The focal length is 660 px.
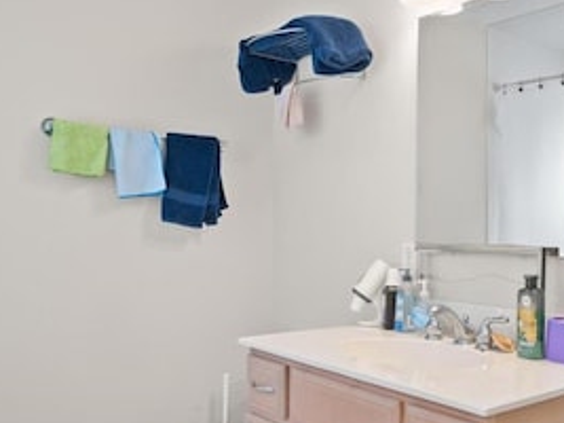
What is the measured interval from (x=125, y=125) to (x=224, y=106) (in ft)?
1.39

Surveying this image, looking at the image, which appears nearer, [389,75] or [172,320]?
[389,75]

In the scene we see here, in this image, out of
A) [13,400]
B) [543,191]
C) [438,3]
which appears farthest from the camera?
[13,400]

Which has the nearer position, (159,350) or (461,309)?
(461,309)

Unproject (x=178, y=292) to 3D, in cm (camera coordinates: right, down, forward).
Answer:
(-40, 34, 285)

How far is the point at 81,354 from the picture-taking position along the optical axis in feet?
8.70

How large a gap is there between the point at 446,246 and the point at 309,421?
2.37ft

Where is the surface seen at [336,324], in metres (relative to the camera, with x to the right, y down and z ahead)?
(0.23, 0.45, 2.60)

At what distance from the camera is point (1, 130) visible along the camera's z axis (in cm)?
254

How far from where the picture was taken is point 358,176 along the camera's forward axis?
2.53 m

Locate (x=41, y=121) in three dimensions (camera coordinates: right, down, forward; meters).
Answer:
(-0.82, -0.32, 2.61)

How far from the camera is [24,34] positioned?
8.47 feet

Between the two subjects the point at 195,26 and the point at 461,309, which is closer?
the point at 461,309

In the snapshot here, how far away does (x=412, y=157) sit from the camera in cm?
227

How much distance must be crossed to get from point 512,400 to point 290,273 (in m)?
1.74

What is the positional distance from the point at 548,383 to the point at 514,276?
548mm

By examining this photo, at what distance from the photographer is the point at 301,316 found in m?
2.85

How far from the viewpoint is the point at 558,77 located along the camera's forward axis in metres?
1.73

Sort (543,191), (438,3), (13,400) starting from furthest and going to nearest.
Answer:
(13,400) → (438,3) → (543,191)

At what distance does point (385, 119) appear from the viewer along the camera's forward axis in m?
2.39

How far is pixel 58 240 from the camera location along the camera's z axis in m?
2.62

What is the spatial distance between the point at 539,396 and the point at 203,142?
6.13 feet

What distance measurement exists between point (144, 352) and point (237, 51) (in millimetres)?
1313
